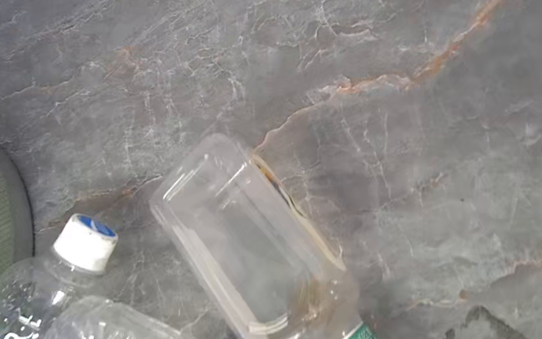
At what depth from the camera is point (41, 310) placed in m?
0.24

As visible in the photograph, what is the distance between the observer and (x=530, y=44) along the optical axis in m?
0.24

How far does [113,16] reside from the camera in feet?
1.14

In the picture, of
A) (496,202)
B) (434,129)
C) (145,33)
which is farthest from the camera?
(145,33)

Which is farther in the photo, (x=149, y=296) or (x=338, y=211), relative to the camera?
(x=149, y=296)

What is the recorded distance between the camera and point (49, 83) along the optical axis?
1.166ft

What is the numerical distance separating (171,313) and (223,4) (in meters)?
0.20

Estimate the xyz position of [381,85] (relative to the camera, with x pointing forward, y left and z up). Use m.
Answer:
(0.261, -0.067, 0.046)

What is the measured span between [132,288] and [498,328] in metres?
0.22

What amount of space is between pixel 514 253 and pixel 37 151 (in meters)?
0.34

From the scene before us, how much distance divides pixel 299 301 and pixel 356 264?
0.193ft

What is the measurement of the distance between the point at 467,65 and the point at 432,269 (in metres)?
0.11

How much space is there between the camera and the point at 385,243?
9.35 inches

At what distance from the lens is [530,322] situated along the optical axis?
204 millimetres

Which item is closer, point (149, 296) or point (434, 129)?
point (434, 129)

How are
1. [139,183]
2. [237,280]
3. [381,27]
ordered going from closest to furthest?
[237,280] < [381,27] < [139,183]

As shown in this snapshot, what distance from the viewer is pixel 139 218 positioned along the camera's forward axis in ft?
0.98

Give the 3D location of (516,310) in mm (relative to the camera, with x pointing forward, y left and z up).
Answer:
(207, -126, -68)

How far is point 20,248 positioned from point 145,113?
0.417 ft

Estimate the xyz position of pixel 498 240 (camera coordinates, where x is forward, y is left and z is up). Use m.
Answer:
(0.218, -0.121, -0.036)

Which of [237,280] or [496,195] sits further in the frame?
[496,195]

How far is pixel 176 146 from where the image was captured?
0.30 m

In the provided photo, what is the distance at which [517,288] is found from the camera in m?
0.21
